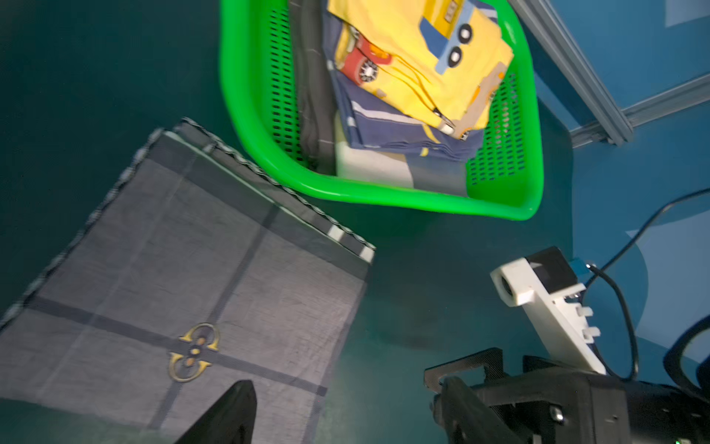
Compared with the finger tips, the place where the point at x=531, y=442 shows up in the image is lower.
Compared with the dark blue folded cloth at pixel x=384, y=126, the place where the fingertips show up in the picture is lower.
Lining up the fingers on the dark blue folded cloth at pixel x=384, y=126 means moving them 3.2 centimeters right and 6.0 centimeters up.
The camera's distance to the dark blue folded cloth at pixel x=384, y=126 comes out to 24.7 centimeters.
